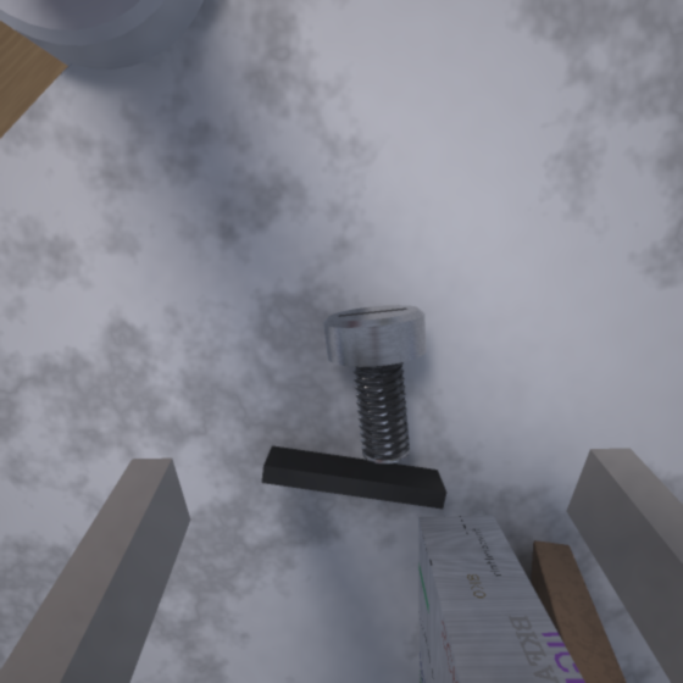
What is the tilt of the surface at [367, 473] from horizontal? 90°
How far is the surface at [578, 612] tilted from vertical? 0°
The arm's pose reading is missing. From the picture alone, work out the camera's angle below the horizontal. 78°
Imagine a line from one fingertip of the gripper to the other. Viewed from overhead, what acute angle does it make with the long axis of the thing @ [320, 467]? 9°
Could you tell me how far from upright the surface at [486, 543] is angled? 0°
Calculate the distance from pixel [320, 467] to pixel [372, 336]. 7 centimeters
